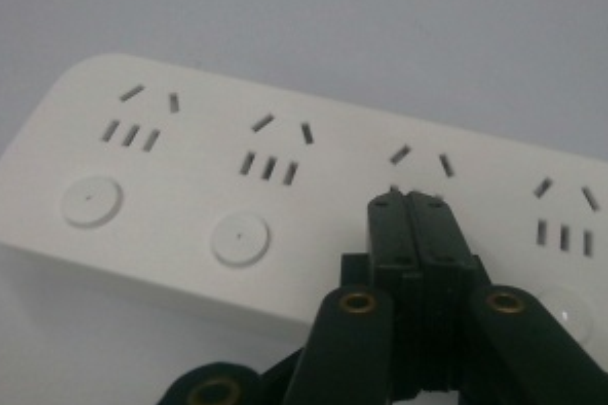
(1) Which way would you flick the white power strip located at (190, 179), left or right from the camera's view, to widen its gap to the round button located at (93, 196)?
Solution: right
(2) From the camera, which is not to the left of the other, the round button located at (93, 196) or the white power strip located at (190, 179)?
Solution: the white power strip
